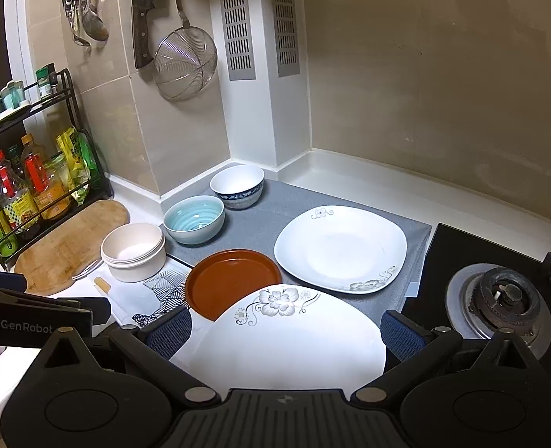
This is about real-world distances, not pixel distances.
- distance the point at <216, 147> to the point at <209, 371>: 54.5 cm
- distance the counter at <367, 176> to the point at <134, 67>: 58.1 cm
- distance the point at <139, 373> to the point at <302, 287>: 35.2 cm
- distance the point at <105, 124> to the point at <436, 352>: 81.5 cm
